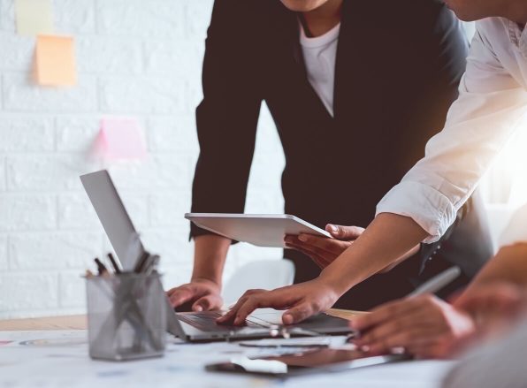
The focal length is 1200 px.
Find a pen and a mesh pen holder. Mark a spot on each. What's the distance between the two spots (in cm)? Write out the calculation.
Pen: at (428, 287), depth ≈ 130.6 cm
Mesh pen holder: at (126, 316), depth ≈ 125.9 cm
Offset in the image plane ≈ 32.5 cm
Depth offset = 130.6 - 125.9 = 4.7 cm
Distance = sqrt(offset in the image plane^2 + depth offset^2) = sqrt(32.5^2 + 4.7^2) = 32.8 cm
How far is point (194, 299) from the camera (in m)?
1.90
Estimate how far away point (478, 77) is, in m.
1.75
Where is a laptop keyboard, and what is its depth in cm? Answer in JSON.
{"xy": [210, 321], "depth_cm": 158.0}
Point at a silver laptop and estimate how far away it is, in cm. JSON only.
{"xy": [189, 321], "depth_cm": 157.8}
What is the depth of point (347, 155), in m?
2.12
